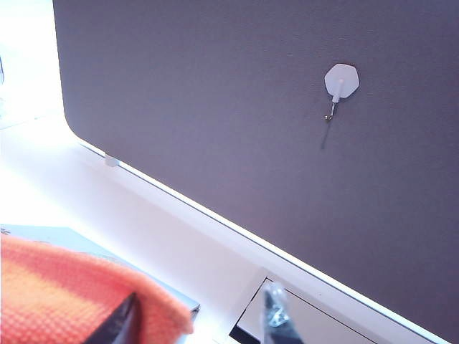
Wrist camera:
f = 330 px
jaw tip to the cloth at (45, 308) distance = 4.8 centimetres
